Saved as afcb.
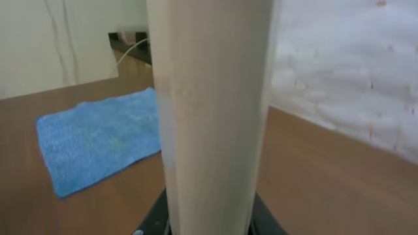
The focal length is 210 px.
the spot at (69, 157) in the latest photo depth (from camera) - 0.379 metres
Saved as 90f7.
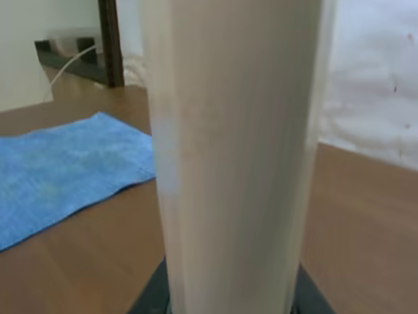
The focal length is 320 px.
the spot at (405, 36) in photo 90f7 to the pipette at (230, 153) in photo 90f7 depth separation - 0.352 metres
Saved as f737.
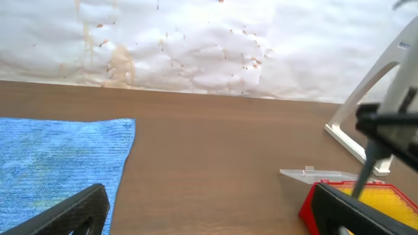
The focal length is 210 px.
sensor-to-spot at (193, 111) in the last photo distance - 0.519 metres
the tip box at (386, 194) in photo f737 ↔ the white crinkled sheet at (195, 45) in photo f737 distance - 0.484 metres
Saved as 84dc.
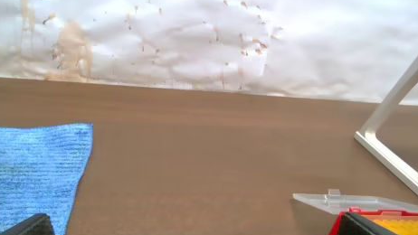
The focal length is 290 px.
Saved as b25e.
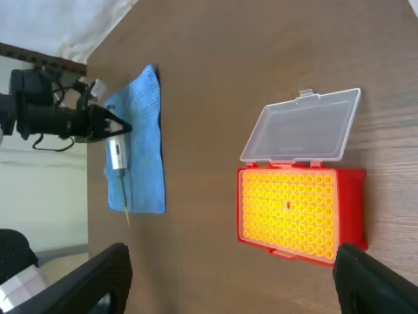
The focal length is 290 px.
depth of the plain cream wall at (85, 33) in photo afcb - 1.271 metres
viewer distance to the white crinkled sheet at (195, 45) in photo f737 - 0.559 metres
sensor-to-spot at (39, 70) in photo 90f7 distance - 1.435 metres
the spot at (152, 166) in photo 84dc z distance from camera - 0.381 metres
